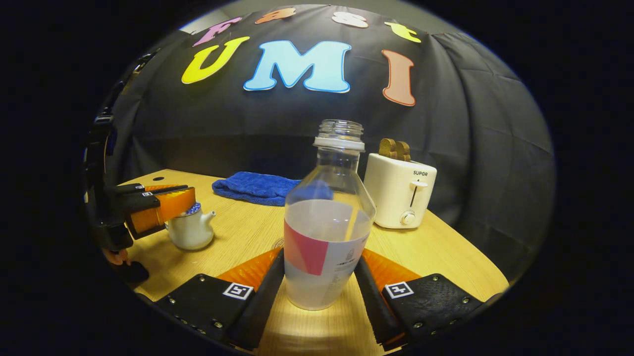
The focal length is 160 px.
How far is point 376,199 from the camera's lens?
0.326m

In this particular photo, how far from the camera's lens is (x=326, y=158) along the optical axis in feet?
0.296

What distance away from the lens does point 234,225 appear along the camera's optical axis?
0.247m

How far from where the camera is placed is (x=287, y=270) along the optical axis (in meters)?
0.107

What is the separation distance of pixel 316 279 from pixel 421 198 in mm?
273

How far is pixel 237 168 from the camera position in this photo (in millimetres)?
481

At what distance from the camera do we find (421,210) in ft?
0.898

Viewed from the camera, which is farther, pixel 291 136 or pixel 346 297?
pixel 291 136

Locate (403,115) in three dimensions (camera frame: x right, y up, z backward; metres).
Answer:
(0.295, 0.265, -0.445)

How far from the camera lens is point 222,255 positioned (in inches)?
6.48

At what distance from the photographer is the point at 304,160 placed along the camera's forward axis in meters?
0.477

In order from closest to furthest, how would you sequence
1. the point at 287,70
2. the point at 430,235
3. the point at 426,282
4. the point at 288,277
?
the point at 426,282, the point at 288,277, the point at 430,235, the point at 287,70

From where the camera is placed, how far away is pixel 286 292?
132mm

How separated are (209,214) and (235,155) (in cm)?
34.7

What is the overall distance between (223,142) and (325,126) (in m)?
0.499

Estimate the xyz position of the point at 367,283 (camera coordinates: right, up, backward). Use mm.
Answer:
(33, -76, -80)

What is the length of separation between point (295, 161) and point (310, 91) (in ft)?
0.857

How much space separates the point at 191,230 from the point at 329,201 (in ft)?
0.643

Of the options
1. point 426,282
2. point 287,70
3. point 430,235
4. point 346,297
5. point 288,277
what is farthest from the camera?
point 287,70

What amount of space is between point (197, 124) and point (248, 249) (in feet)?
1.790

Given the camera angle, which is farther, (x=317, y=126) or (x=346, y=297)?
(x=317, y=126)

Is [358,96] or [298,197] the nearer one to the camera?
[298,197]

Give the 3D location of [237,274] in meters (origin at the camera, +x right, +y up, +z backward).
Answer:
(-0.057, -0.073, -0.081)
